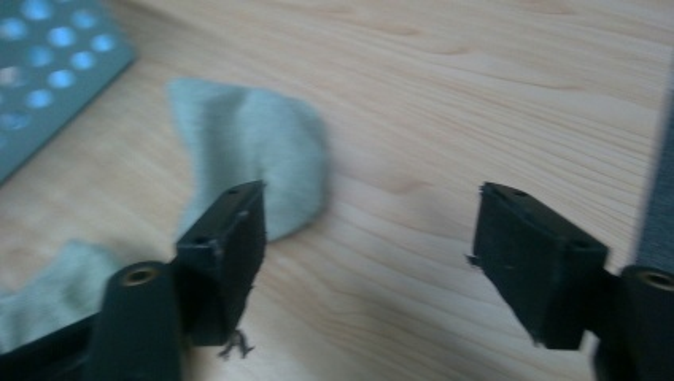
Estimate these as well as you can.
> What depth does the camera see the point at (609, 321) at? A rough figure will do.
6 cm
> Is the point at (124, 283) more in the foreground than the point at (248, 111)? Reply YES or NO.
YES
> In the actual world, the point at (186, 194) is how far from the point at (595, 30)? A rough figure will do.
26 cm
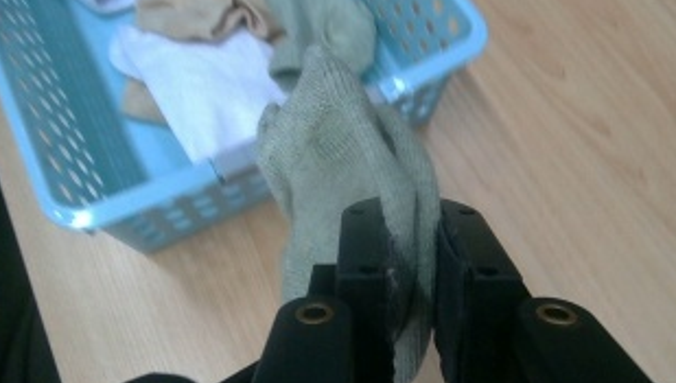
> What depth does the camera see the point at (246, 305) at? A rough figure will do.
26 cm
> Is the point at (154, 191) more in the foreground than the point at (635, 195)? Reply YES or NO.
YES
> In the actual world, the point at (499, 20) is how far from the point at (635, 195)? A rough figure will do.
15 cm
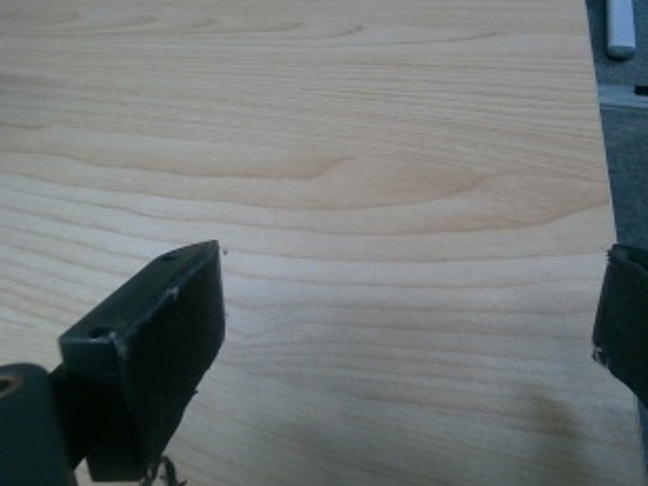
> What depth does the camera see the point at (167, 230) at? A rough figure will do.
16 cm
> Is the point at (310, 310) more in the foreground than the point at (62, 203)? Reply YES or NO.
YES
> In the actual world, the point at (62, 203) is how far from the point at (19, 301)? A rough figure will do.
4 cm
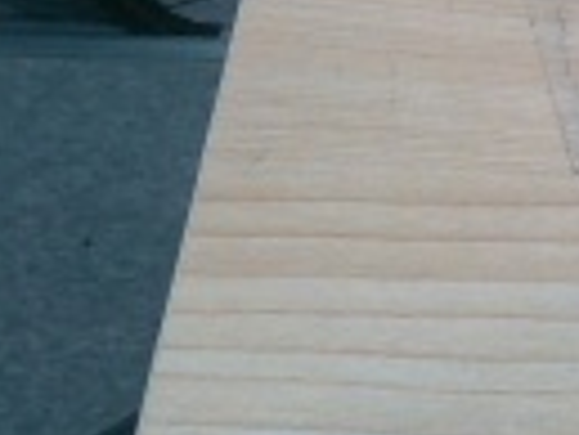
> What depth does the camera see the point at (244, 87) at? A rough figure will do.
25 cm
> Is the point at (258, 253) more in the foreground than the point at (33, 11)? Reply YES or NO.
YES
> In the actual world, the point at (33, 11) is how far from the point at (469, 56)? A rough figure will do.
134 cm
